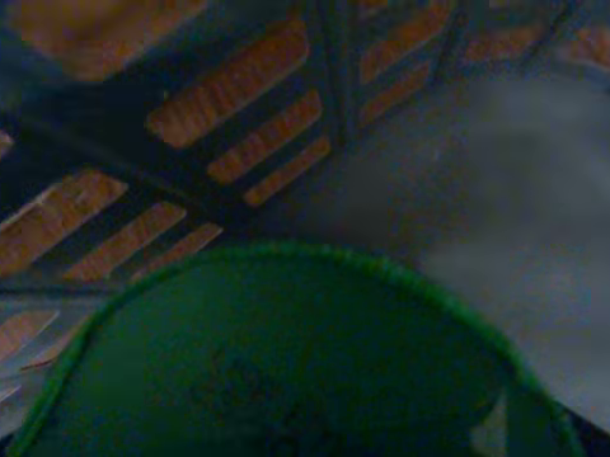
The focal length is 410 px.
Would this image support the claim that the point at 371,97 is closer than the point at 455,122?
Yes

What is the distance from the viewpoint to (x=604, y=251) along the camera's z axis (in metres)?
0.114

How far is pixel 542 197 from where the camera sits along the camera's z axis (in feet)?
0.380

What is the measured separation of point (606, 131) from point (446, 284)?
0.196 feet

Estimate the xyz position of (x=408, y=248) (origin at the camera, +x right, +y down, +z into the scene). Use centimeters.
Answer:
(3.0, 0.6, 11.9)

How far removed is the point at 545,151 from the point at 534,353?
0.057 m

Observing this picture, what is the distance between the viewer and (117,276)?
94mm

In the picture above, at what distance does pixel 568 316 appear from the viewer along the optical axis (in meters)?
0.115

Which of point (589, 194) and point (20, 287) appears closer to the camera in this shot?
point (20, 287)

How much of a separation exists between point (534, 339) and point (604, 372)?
2.1 centimetres

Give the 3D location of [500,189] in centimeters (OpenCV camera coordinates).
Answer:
(5.6, -1.1, 11.7)

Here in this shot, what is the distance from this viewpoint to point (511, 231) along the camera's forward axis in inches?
4.60

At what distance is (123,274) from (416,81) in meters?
0.085

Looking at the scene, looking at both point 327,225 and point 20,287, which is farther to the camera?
point 327,225

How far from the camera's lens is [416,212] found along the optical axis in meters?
0.119

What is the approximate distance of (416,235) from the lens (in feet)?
0.390

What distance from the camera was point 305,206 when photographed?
12.0cm

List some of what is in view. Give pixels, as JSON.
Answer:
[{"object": "black mesh basket", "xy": [217, 114]}]
